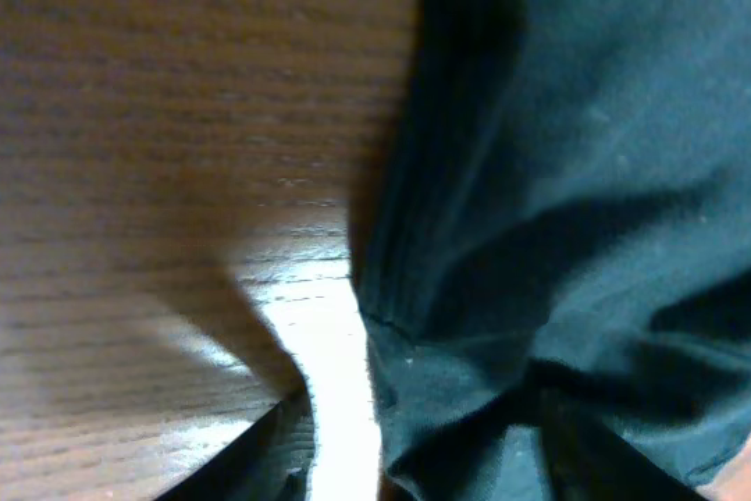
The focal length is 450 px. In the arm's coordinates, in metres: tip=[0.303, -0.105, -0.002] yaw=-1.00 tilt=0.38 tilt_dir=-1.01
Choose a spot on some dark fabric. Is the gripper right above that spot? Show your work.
Dark fabric: at (616, 265)
Spot straight below the gripper: (416, 397)
Offset right in the picture ≈ 0.043 m
Offset up in the picture ≈ 0.027 m
Picture right, in the arm's axes = (cos(yaw), sin(yaw)) = (cos(-1.00), sin(-1.00)) = (0.540, -0.841)
Picture up, in the arm's axes = (-sin(yaw), cos(yaw)) = (0.841, 0.540)
Move = offset right * picture right + offset up * picture up = 0.043 * (0.540, -0.841) + 0.027 * (0.841, 0.540) = (0.046, -0.022) m
Goal = tip + move = (0.303, -0.105) + (0.046, -0.022) = (0.349, -0.127) m
Length of the move = sqrt(0.046^2 + (-0.022)^2) = 0.051 m
Lined up (within 0.02 m)? 0.051 >= 0.02, so no
